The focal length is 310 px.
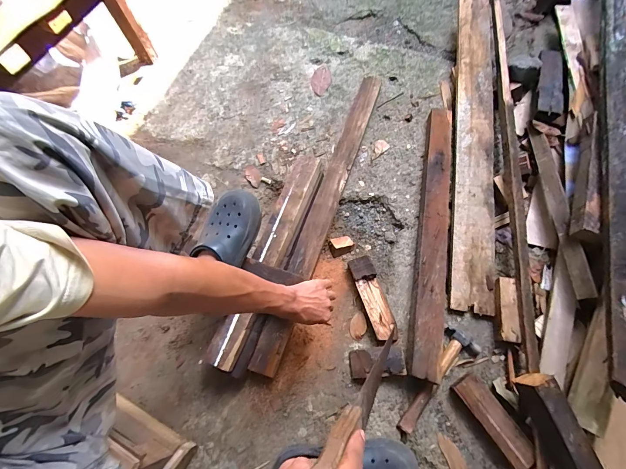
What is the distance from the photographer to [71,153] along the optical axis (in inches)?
10.29

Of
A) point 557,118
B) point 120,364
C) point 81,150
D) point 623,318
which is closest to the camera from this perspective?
point 81,150

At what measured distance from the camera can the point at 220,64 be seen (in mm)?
1116

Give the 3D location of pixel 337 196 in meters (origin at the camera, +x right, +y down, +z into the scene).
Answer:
(0.065, -0.102, 0.835)

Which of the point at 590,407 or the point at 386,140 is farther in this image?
the point at 386,140

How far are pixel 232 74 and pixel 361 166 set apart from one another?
0.586m

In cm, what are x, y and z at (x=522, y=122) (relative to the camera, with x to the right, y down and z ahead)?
(62.3, -33.3, 93.1)

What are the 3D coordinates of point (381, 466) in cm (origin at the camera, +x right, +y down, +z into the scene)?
(12.7, 43.0, 58.0)

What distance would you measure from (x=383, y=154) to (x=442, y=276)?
1.314 feet

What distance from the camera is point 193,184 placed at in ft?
1.435

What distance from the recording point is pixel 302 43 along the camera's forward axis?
1.135 meters

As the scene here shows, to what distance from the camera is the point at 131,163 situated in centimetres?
33.1

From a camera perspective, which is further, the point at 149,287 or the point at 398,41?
the point at 398,41

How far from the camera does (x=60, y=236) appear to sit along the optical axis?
25.2cm

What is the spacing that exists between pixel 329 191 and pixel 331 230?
10.9 centimetres

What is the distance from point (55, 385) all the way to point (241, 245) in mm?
364

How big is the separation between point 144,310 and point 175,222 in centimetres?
13.7

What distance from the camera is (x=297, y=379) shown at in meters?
0.715

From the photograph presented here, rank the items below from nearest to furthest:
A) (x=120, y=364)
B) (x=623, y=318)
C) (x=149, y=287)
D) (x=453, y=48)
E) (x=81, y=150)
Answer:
(x=81, y=150)
(x=149, y=287)
(x=623, y=318)
(x=120, y=364)
(x=453, y=48)

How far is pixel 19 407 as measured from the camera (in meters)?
0.321

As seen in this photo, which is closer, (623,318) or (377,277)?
(623,318)

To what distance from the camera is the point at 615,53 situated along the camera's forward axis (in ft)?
2.642

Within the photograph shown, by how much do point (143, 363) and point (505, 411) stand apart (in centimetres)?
82.5
